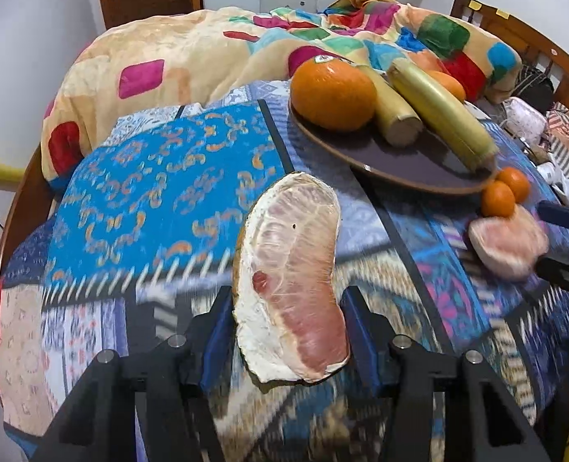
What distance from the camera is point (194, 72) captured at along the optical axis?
0.350 metres

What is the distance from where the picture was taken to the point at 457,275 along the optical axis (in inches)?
4.98

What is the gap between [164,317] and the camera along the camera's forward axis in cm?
11.7

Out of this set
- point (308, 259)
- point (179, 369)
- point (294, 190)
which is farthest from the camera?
point (294, 190)

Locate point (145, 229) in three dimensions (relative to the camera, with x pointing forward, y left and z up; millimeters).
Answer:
(147, 90, 1)

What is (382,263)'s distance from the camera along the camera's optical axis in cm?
13.3

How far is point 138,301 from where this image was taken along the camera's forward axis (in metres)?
0.120

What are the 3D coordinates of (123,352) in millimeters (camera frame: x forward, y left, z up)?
(104, 86, -65)

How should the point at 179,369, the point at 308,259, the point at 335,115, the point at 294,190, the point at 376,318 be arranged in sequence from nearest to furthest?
the point at 179,369 < the point at 376,318 < the point at 308,259 < the point at 294,190 < the point at 335,115

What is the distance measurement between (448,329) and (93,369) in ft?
0.523

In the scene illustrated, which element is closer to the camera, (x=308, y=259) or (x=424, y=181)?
(x=308, y=259)

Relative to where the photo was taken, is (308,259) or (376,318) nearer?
(376,318)

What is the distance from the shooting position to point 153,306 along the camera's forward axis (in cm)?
12.0

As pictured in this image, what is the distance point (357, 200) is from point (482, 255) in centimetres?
8.8

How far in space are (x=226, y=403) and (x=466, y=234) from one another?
177 mm

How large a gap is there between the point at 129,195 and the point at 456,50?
76.7cm

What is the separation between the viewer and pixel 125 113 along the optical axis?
1.121 feet

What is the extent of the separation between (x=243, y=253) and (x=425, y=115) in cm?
17.0

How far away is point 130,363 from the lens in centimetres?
6.4

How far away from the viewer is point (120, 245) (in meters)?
0.140

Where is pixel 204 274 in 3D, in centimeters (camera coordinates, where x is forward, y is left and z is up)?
(13.1, 4.3, -2.3)

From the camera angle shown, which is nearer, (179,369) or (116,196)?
(179,369)

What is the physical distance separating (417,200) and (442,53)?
65.2 centimetres
